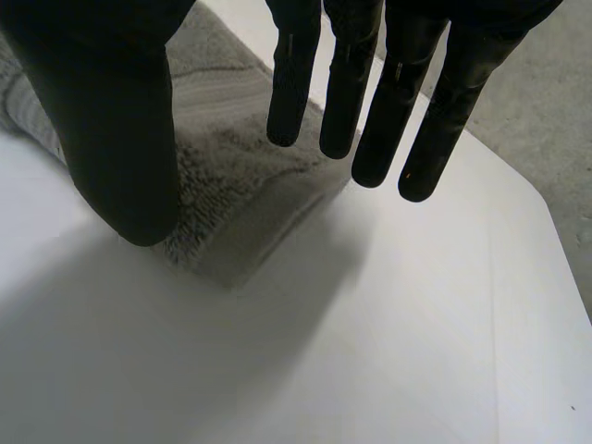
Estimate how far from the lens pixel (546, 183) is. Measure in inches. Roughly 23.0 in.
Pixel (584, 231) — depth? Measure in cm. 59.3 cm or so.
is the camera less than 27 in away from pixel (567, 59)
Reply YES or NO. YES
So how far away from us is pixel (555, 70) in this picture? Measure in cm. Pixel (555, 70) sits about 51.5 cm away.
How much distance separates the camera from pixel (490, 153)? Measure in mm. It's 568 mm away.
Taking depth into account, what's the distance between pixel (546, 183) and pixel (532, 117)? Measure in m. It comes to 0.113 m.
